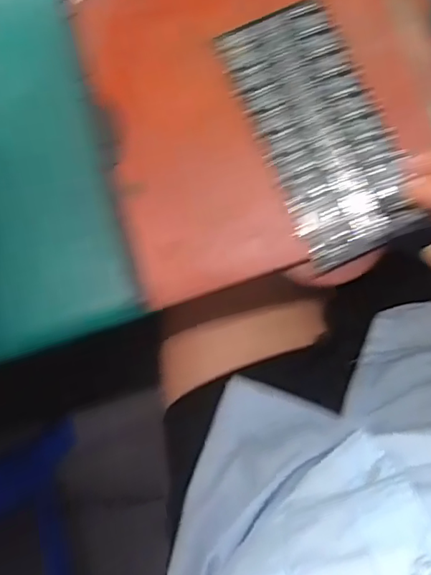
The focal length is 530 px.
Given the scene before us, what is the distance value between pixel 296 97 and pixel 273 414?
0.24m

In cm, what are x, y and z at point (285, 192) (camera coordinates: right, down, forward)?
(4.3, -5.8, 31.7)

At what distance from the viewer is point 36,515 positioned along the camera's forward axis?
878mm

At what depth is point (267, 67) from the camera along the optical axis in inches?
12.58

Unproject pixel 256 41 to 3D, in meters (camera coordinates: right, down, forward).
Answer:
(0.026, -0.158, 0.319)

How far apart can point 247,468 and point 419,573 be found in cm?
19.8

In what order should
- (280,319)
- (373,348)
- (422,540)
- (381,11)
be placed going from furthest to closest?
(280,319)
(373,348)
(381,11)
(422,540)

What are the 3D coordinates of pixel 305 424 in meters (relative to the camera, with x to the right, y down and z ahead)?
(0.068, 0.095, 0.412)

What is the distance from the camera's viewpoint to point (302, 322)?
528 millimetres

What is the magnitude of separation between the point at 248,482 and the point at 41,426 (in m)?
0.53

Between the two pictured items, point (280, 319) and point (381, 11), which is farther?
point (280, 319)

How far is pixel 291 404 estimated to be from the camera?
1.401 ft

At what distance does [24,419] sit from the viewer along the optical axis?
2.767 ft

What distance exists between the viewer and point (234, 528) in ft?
1.38

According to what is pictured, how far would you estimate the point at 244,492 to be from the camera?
0.43 metres

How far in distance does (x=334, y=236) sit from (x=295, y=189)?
0.04 metres

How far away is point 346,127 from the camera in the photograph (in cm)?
31.2

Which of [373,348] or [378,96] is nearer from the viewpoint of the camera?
[378,96]

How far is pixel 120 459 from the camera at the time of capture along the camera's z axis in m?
1.07

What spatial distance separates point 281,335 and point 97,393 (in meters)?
0.62

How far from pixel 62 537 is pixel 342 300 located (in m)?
0.70

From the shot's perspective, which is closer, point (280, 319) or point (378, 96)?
point (378, 96)

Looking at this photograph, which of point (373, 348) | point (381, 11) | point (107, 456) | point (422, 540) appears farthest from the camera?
point (107, 456)
